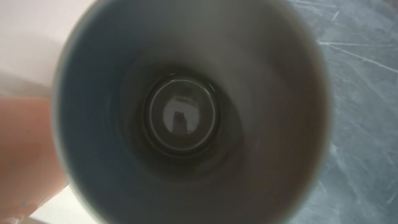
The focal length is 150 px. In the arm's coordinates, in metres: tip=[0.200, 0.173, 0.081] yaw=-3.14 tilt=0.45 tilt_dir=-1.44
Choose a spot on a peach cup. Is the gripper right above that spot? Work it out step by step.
Peach cup: pixel (16, 146)
Spot straight below the gripper: (182, 151)
Error right in the picture ≈ -0.094 m
Error up in the picture ≈ 0.027 m
Picture right, in the arm's axes = (cos(yaw), sin(yaw)) = (cos(-3.14), sin(-3.14)) = (-1.000, -0.002)
Picture up, in the arm's axes = (-sin(yaw), cos(yaw)) = (0.002, -1.000)
Move = error right × picture right + error up × picture up = -0.094 × (-1.000, -0.002) + 0.027 × (0.002, -1.000) = (0.094, -0.027) m
Target = tip + move = (0.200, 0.173) + (0.094, -0.027) = (0.294, 0.146) m
Distance to move = √(0.094² + (-0.027)²) = 0.098 m
Lined up (within 0.02 m)? 0.098 ≥ 0.02, so no
